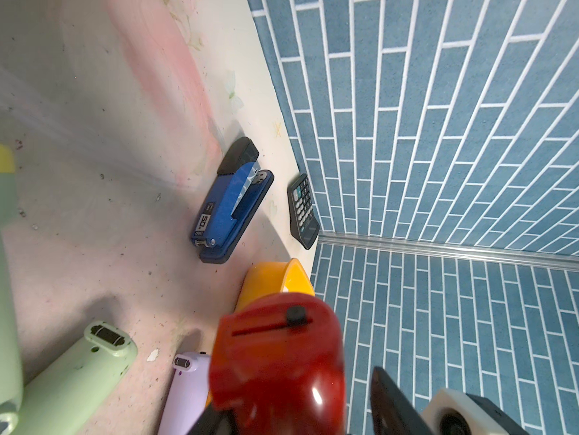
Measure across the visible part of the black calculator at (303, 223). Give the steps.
Actual span: about 15.1 cm
Edge pixels: (294, 182), (309, 248)
Span in pixels = sqrt((309 - 294)^2 + (248 - 182)^2) = 68 px
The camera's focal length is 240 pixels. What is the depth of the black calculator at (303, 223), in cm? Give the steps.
Distance from the camera = focal length * actual span / span in pixels = 240 * 15.1 / 68 = 53.3 cm
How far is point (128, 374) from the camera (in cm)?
20.4
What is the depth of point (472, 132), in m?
0.431
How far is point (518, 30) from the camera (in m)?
0.308
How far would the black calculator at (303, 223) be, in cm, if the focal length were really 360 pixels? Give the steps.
Distance from the camera = focal length * actual span / span in pixels = 360 * 15.1 / 68 = 79.9 cm
